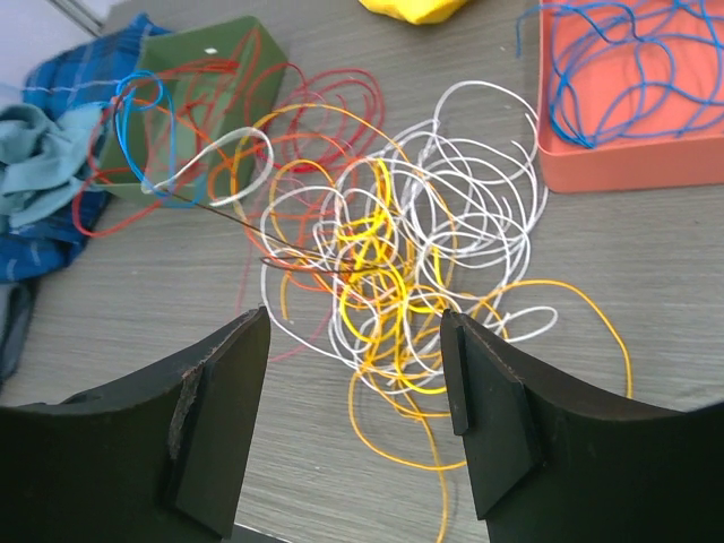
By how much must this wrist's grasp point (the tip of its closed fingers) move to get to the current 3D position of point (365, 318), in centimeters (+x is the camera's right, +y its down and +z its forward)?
(0.5, 2.1, 21.5)

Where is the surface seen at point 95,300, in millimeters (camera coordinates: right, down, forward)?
(-325, 35, 532)

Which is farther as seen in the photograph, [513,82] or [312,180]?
[312,180]

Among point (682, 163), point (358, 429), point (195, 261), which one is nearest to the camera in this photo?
point (682, 163)

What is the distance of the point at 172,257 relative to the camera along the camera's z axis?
0.50m

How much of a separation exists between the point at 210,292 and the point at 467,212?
26.9cm

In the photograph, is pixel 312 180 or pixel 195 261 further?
pixel 195 261

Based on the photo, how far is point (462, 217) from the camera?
0.36 meters

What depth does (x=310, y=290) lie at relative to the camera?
403 mm

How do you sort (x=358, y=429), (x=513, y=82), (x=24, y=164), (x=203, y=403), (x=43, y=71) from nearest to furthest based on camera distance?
(x=203, y=403) < (x=358, y=429) < (x=513, y=82) < (x=24, y=164) < (x=43, y=71)

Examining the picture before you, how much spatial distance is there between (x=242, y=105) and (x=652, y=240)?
1.279 ft

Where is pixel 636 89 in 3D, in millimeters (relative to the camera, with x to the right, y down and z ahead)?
(207, -137, 333)

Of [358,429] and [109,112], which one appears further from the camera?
[109,112]

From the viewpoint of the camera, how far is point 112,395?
7.5 centimetres

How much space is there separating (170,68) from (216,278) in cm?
31.3

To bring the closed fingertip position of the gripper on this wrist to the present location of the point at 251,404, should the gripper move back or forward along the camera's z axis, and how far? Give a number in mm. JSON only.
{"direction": "back", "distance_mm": 21}

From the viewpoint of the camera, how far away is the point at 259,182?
47.4 cm

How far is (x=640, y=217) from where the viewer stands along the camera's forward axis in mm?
306

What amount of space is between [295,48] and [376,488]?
47.4 centimetres

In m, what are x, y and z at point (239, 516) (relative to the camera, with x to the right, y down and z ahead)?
(-0.103, 0.204, 0.364)

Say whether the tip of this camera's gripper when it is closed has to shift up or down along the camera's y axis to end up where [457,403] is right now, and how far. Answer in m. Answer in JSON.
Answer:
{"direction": "down", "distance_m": 0.021}

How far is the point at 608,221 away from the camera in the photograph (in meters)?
0.32

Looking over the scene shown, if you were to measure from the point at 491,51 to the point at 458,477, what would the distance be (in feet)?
1.18

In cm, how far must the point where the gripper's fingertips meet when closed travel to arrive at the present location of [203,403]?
6.7

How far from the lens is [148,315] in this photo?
484 millimetres

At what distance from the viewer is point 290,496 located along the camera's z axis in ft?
1.15

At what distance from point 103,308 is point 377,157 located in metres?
0.37
